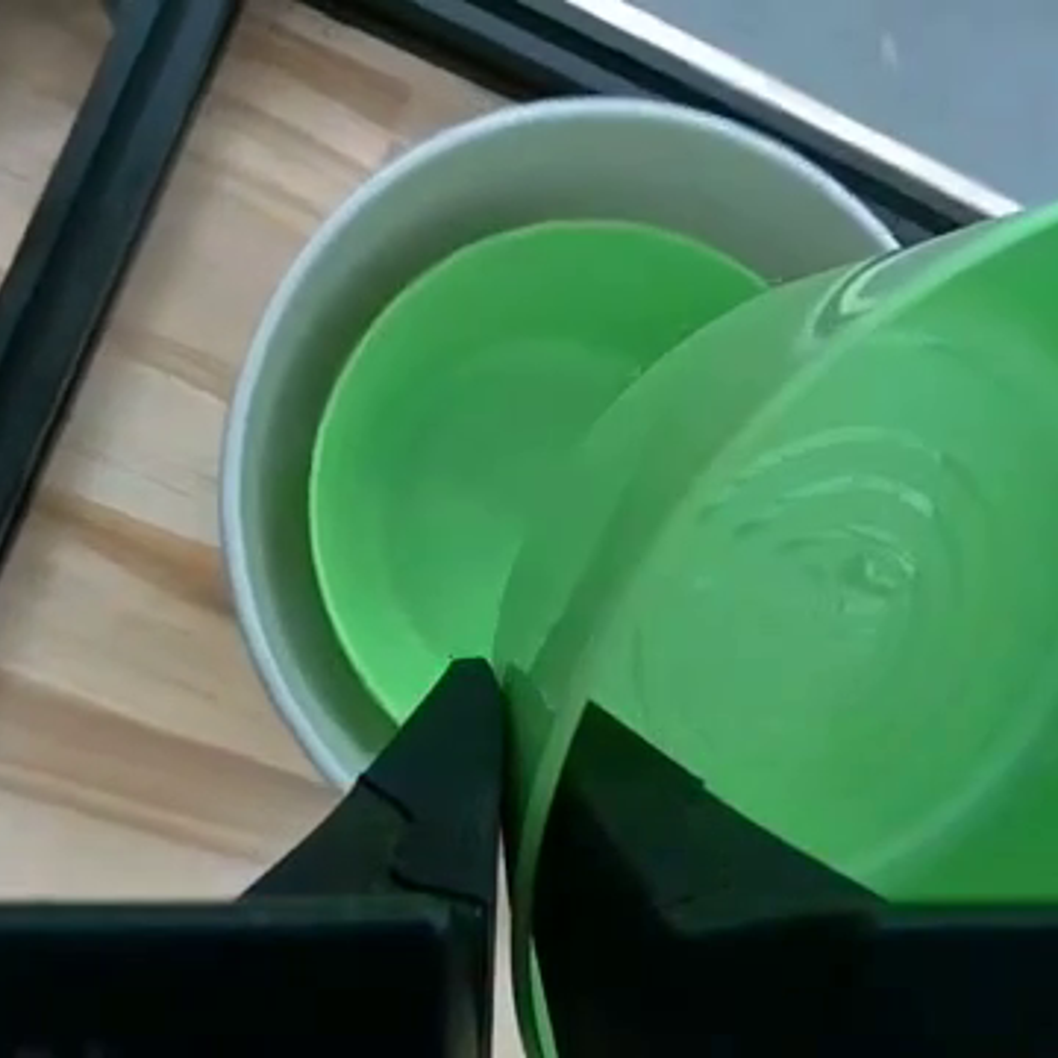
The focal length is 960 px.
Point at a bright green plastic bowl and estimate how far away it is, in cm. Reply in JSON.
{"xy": [527, 327], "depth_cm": 22.8}
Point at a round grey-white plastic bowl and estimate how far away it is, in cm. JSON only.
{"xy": [565, 160], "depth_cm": 18.8}
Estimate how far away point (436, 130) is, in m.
0.254
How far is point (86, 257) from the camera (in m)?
0.219
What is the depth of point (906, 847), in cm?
14.7
